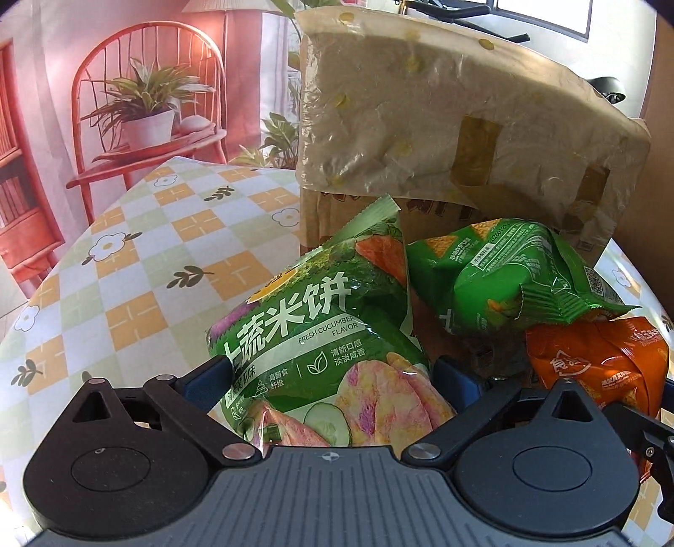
(1) Give the pixel coordinates of the red chair backdrop.
Solution: [148, 105]
